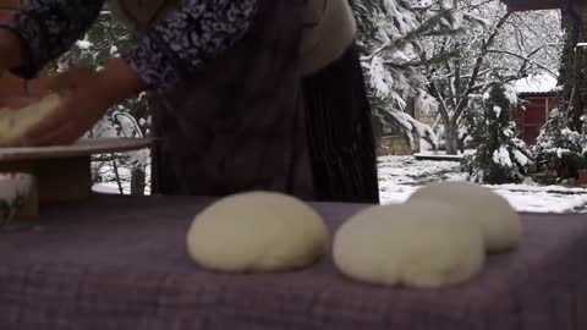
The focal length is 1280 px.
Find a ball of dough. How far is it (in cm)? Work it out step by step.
Position in the image: (409, 246)
Opposite edges: (333, 245), (483, 247)
Apparent size = √((483 − 333)² + (247 − 245)²) = 150 px
Actual size ≈ 17.0 cm
Distance = focal length × actual size / apparent size = 1280 × 17.0 / 150 = 145.1 cm
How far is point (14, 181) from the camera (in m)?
1.64
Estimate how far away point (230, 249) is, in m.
1.49
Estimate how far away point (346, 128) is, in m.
2.02
